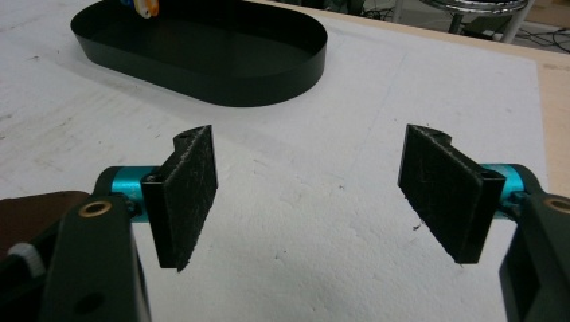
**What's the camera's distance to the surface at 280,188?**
roughly 19.4 cm

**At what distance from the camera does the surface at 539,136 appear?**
roughly 22.6 cm

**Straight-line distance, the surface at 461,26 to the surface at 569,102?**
roughly 188.8 cm

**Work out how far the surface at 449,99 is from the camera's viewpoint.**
roughly 25.9 cm

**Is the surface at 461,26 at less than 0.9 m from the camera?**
no

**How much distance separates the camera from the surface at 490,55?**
roughly 31.4 cm

